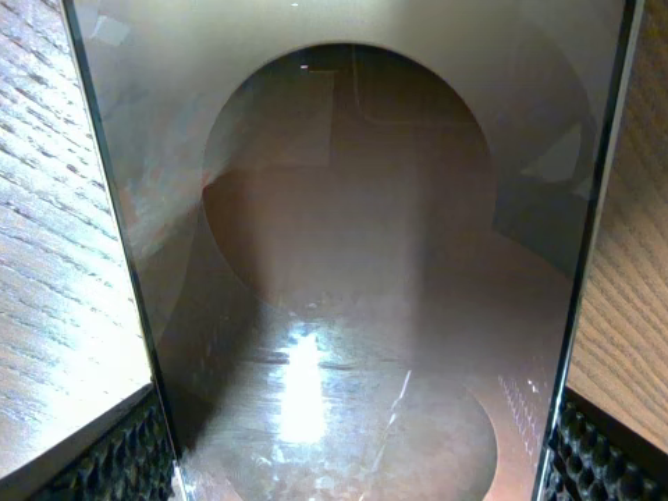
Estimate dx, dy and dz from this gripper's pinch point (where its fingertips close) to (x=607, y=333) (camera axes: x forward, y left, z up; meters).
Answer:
(0.029, -0.072, 0.010)

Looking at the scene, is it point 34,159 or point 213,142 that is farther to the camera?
point 34,159

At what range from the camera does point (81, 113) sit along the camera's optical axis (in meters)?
0.08

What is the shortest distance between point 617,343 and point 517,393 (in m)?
0.07

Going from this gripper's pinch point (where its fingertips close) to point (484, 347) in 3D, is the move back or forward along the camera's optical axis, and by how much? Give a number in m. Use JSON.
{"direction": "back", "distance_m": 0.019}

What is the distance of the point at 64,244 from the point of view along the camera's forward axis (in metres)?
0.10

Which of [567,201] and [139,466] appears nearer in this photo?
[567,201]

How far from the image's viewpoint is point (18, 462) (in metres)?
0.14

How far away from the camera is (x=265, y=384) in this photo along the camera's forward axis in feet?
0.27

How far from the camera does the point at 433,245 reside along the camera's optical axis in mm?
70

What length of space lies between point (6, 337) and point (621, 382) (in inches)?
6.72

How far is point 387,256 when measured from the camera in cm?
7.1

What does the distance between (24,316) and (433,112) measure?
0.332 ft

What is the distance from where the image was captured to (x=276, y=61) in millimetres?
62

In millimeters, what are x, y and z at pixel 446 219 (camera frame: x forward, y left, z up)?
(68, -17, 5)

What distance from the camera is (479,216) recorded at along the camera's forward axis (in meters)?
0.07

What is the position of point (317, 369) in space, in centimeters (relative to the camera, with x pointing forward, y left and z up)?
(8.1, 0.3, -2.1)

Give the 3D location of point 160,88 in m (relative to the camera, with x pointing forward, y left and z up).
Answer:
(0.065, 0.024, 0.023)

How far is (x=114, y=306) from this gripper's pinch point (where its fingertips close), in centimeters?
6.1

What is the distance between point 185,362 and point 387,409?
0.04 metres

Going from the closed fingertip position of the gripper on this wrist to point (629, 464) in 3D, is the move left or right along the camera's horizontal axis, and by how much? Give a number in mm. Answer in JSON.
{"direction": "right", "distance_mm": 39}

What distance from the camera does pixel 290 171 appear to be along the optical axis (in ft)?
0.22

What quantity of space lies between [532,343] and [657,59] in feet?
0.20
